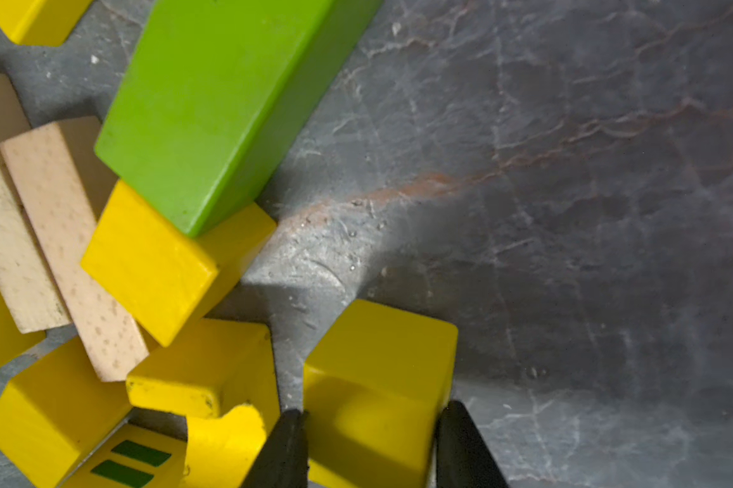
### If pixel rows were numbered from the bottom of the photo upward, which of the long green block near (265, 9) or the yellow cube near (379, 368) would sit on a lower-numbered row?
the yellow cube

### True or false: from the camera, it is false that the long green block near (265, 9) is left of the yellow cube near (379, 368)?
false

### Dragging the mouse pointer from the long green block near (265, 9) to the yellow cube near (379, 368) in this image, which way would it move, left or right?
right

